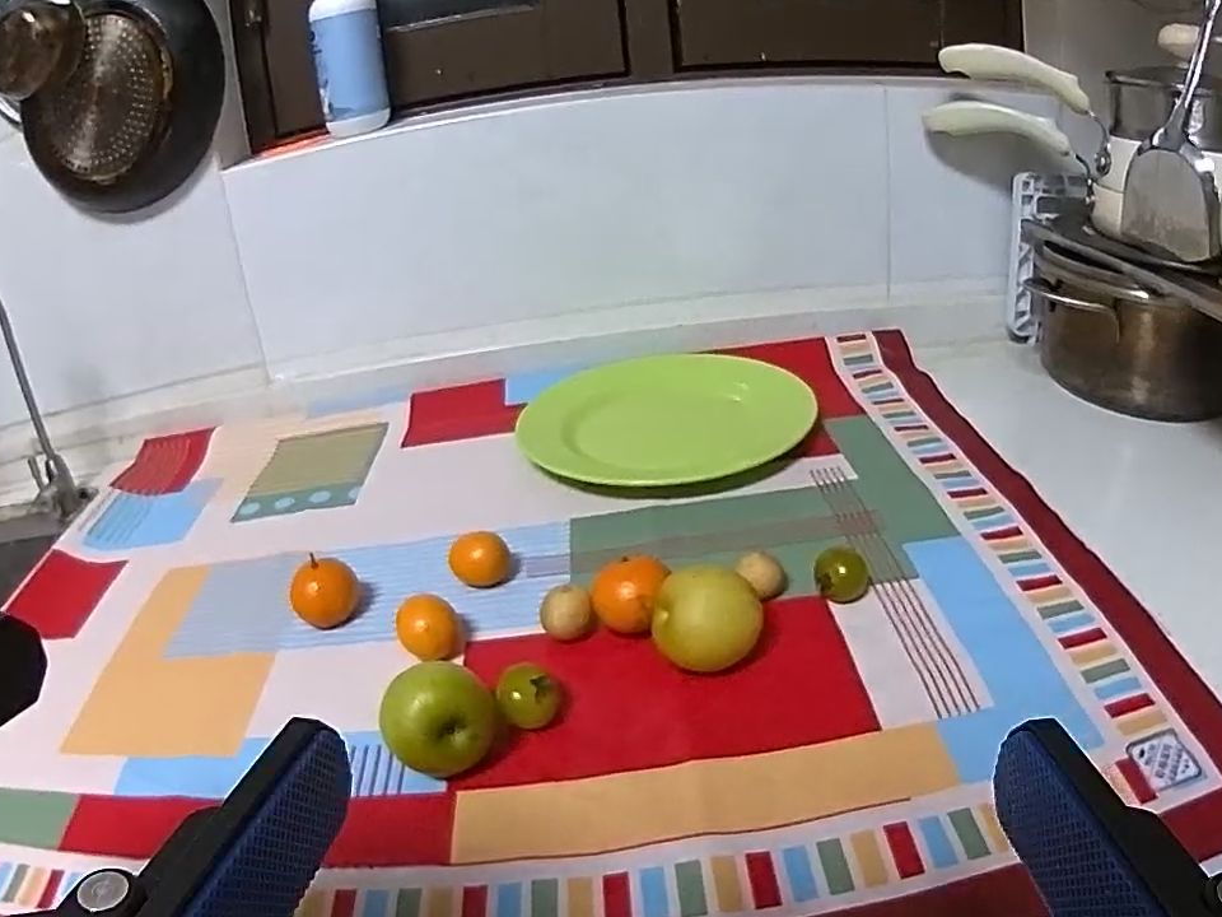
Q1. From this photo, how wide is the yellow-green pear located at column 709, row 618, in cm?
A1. 5.3 centimeters

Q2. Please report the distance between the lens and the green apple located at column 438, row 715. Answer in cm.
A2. 29.7 centimeters

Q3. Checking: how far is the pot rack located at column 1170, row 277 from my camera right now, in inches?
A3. 18.5 inches

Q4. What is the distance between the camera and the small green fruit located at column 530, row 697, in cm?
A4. 32.8 centimeters

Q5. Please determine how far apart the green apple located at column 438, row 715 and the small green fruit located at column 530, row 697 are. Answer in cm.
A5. 4.5 centimeters

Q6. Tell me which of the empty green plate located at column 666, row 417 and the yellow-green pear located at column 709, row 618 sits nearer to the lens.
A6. the yellow-green pear

